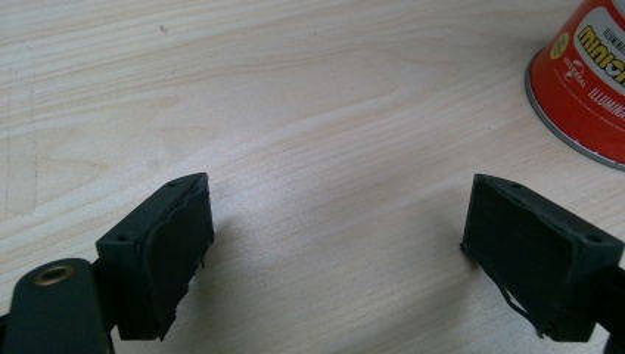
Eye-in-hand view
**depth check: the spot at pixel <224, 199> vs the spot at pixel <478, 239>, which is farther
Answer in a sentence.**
Of the spot at pixel <224, 199> and the spot at pixel <478, 239>, the one sitting further away is the spot at pixel <224, 199>.

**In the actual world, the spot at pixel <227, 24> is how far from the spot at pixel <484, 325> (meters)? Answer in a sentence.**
Going straight from the spot at pixel <227, 24> to the spot at pixel <484, 325> covers 0.158 m.

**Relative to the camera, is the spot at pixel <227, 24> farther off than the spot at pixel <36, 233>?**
Yes.

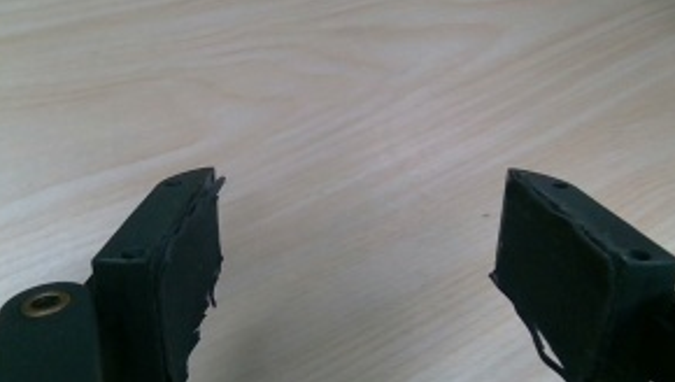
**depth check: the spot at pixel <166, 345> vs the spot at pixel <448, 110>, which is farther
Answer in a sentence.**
Of the spot at pixel <166, 345> and the spot at pixel <448, 110>, the one sitting further away is the spot at pixel <448, 110>.

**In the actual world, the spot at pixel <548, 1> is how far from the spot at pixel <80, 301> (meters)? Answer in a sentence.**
Going straight from the spot at pixel <548, 1> to the spot at pixel <80, 301> covers 0.222 m.

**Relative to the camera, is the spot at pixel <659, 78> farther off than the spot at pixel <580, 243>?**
Yes.

